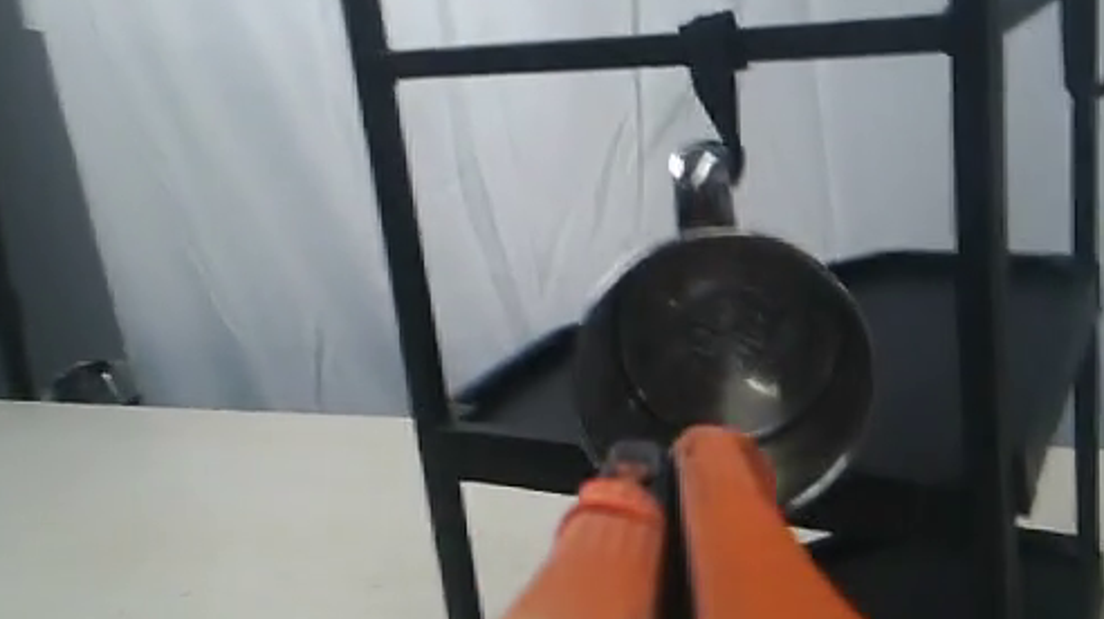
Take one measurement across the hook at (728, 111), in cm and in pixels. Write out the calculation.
True size: about 4.5 cm
Edges: (705, 17), (742, 165)
Size in pixels = sqrt((742 - 705)^2 + (165 - 17)^2) = 153 px
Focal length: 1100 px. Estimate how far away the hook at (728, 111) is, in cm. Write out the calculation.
Depth = focal length * true size / size in pixels = 1100 * 4.5 / 153 = 32.4 cm
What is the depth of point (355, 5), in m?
0.381
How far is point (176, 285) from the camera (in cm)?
106.4
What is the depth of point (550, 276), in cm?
91.2
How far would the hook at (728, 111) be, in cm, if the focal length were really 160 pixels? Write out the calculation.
Depth = focal length * true size / size in pixels = 160 * 4.5 / 153 = 4.7 cm
